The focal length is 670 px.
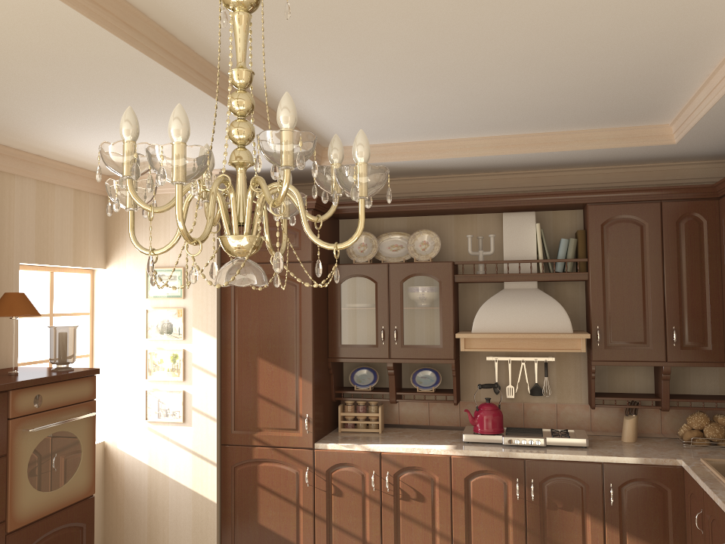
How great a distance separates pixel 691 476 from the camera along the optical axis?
3347mm

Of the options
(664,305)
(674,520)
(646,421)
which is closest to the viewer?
(674,520)

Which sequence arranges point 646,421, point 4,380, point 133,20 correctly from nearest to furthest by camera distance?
point 133,20
point 4,380
point 646,421

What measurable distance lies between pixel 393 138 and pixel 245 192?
2671mm

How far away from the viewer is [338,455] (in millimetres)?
3947

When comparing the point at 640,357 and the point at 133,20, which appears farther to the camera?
the point at 640,357

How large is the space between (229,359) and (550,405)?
2.03 m

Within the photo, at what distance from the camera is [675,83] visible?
289 cm

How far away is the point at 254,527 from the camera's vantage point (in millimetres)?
4059

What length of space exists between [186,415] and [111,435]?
0.54 meters

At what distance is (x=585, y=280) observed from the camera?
4082 millimetres

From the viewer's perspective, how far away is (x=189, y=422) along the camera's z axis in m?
4.15

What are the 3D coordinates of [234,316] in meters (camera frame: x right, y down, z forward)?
(-0.79, 0.27, 4.15)

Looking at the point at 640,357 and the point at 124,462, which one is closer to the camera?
the point at 640,357

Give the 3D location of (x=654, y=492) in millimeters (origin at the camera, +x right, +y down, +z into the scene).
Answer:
(1530, 1154, 3537)

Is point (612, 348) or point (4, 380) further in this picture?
point (612, 348)

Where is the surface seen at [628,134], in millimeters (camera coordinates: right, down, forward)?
(1443, -743, 3636)

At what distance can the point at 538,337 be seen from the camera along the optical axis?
3.84 metres

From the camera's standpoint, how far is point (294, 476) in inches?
158

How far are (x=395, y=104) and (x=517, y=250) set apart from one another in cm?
145

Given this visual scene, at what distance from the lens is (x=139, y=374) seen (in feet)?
13.9

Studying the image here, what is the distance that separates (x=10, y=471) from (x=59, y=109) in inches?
61.2

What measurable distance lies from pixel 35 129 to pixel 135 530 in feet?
8.32
